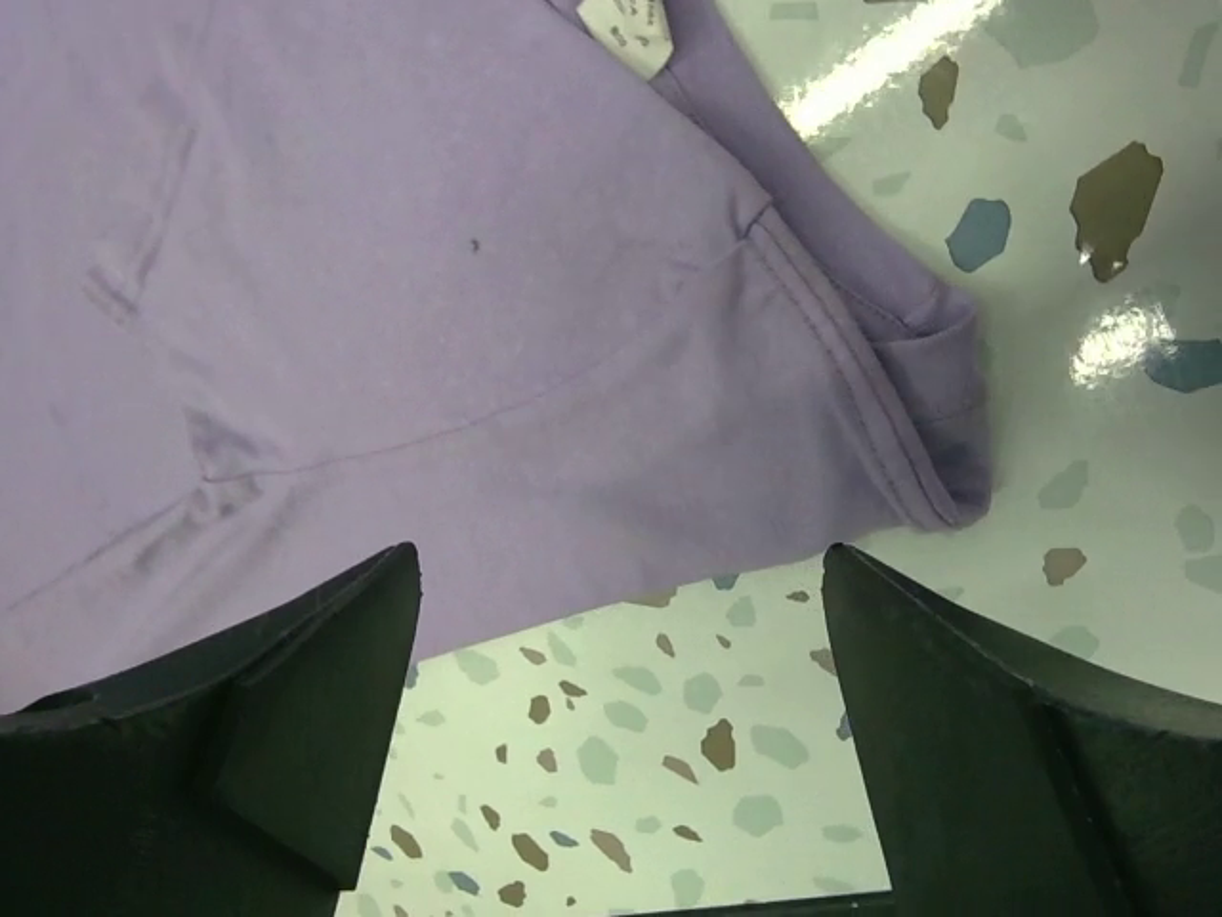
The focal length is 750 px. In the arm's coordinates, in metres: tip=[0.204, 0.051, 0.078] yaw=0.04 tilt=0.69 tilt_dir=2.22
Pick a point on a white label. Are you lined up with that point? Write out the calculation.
White label: at (638, 48)
Spot straight below the gripper: (728, 462)
Gap right in the picture ≈ -0.026 m
Gap up in the picture ≈ 0.103 m
Picture right, in the arm's axes = (cos(yaw), sin(yaw)) = (cos(0.04), sin(0.04)) = (0.999, 0.040)
Picture up, in the arm's axes = (-sin(yaw), cos(yaw)) = (-0.040, 0.999)
Move = gap right * picture right + gap up * picture up = -0.026 * (0.999, 0.040) + 0.103 * (-0.040, 0.999) = (-0.030, 0.102) m
Target = tip + move = (0.204, 0.051) + (-0.030, 0.102) = (0.174, 0.153) m
Distance to move = sqrt((-0.030)^2 + 0.102^2) = 0.106 m
Lined up (within 0.02 m)? 0.106 >= 0.02, so no
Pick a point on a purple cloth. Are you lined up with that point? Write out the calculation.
Purple cloth: at (367, 276)
Spot straight below the gripper: (728, 462)
Gap right in the picture ≈ -0.119 m
Gap up in the picture ≈ 0.047 m
Picture right, in the arm's axes = (cos(yaw), sin(yaw)) = (cos(0.04), sin(0.04)) = (0.999, 0.040)
Picture up, in the arm's axes = (-sin(yaw), cos(yaw)) = (-0.040, 0.999)
Move = gap right * picture right + gap up * picture up = -0.119 * (0.999, 0.040) + 0.047 * (-0.040, 0.999) = (-0.121, 0.042) m
Target = tip + move = (0.204, 0.051) + (-0.121, 0.042) = (0.083, 0.093) m
Distance to move = sqrt((-0.121)^2 + 0.042^2) = 0.128 m
Lined up (within 0.02 m)? 0.128 >= 0.02, so no
